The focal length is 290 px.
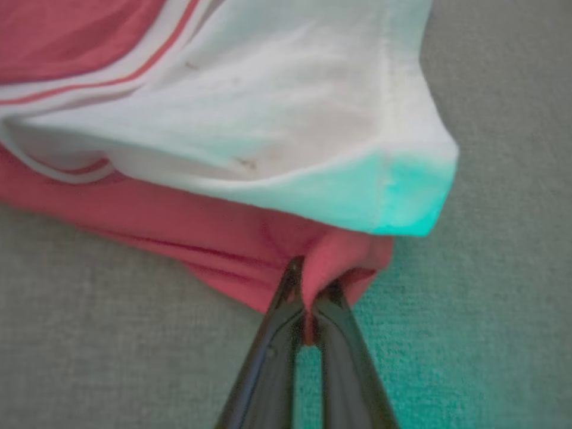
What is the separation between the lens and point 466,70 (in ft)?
0.545

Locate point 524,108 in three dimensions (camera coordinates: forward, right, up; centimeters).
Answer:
(15.3, 12.9, 5.8)

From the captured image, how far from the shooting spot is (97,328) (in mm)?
94

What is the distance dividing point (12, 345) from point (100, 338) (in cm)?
3.4

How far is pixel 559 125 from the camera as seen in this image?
14.8cm

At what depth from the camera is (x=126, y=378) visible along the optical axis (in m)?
0.090

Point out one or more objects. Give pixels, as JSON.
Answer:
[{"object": "red fabric", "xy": [256, 238]}]

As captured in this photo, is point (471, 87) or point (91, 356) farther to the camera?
point (471, 87)

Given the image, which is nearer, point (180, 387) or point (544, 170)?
point (180, 387)

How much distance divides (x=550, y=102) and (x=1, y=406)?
280 mm

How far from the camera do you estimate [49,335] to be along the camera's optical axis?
0.317 ft

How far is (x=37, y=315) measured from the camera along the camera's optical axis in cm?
9.8

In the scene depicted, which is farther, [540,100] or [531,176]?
[540,100]

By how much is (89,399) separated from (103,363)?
13mm

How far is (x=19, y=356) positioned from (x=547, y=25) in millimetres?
344

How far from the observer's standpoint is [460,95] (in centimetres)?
15.7

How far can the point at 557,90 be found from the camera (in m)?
0.162

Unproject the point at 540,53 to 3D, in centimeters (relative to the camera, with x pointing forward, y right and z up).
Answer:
(17.9, 16.1, 10.2)
